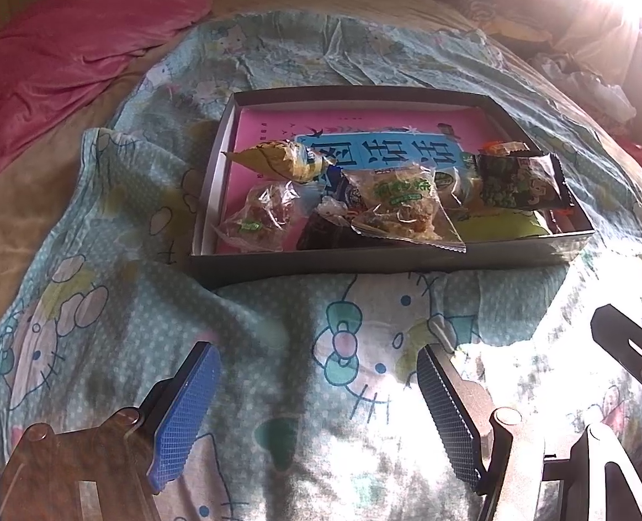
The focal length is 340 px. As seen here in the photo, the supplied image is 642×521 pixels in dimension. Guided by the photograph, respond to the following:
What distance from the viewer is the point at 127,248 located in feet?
0.772

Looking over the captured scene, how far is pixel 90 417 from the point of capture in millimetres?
155

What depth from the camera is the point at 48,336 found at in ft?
0.594

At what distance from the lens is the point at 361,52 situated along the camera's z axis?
1.659 feet

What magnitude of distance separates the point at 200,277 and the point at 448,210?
16.6 cm

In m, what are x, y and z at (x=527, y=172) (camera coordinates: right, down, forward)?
(0.142, -0.061, 0.199)

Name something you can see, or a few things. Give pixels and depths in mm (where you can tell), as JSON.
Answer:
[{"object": "pale blue cartoon-cat sheet", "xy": [274, 339], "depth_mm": 187}, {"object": "shallow box", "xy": [384, 261], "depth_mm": 204}, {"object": "rolled pink blanket", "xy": [53, 63]}, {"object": "snacks", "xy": [401, 206], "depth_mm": 189}]

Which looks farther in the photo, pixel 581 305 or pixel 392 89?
pixel 392 89

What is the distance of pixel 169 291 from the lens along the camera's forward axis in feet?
0.635

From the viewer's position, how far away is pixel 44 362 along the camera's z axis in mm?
171

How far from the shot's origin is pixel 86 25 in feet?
1.366

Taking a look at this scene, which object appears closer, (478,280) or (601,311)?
(601,311)

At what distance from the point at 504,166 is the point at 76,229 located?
35.2 cm

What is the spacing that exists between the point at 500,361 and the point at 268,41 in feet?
1.928

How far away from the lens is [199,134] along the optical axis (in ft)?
1.035

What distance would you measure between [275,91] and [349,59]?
23.6 centimetres

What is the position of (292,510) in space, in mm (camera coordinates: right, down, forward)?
(-15, 129, 141)

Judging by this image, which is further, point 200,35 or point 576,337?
point 200,35
